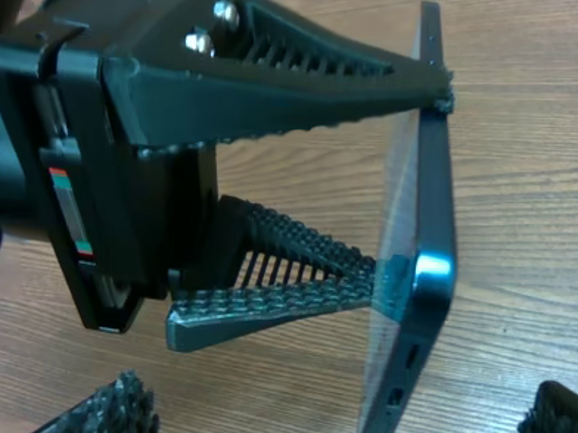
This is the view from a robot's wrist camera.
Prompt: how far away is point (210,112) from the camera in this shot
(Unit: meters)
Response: 0.108 meters

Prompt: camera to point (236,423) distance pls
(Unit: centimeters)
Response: 33.7 centimeters

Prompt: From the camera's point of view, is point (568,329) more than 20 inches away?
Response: No

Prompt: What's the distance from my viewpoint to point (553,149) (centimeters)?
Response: 37.7 centimeters

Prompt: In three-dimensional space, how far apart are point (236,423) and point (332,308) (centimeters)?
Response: 21.0 centimeters

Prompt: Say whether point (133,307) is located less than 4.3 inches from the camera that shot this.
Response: No

